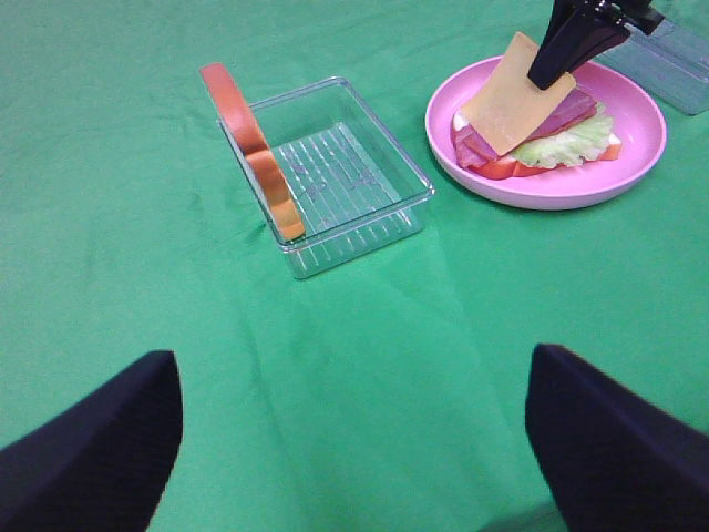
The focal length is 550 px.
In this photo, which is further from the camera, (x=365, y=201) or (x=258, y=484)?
(x=365, y=201)

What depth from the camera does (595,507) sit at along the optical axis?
93 mm

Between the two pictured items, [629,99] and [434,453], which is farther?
[629,99]

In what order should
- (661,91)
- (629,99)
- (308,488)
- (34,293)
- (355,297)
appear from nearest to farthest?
(308,488)
(355,297)
(34,293)
(629,99)
(661,91)

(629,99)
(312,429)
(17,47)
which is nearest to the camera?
(312,429)

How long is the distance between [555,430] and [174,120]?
22.66 inches

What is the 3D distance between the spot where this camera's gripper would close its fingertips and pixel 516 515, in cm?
25.7

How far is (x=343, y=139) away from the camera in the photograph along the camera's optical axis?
0.558 metres

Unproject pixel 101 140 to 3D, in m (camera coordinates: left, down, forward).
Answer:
(0.269, -0.109, 0.591)

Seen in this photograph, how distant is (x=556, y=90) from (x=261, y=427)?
345mm

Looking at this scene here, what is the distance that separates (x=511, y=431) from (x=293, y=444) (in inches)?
5.57

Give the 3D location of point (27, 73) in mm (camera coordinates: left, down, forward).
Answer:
(408, -211, 692)

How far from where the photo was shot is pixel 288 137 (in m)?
0.564

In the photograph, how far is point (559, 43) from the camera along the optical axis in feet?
1.373

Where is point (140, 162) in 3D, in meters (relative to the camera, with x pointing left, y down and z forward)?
(0.216, -0.081, 0.561)

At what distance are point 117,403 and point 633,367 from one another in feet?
1.212

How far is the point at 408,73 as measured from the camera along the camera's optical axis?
625 mm

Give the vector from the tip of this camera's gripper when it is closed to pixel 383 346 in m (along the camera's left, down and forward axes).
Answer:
(-0.023, 0.045, 0.279)

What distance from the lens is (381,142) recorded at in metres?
0.497

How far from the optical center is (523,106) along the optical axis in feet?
1.557

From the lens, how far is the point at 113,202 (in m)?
0.526

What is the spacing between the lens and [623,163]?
1.616ft

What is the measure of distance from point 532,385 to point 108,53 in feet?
2.417

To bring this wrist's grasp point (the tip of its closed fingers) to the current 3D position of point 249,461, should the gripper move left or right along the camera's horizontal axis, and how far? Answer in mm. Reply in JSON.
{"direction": "left", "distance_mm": 66}

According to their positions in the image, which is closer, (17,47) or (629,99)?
(629,99)

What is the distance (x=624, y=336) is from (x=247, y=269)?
0.957ft

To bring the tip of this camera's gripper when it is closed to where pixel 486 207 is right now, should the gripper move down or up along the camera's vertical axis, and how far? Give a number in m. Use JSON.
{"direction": "up", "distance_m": 0.062}
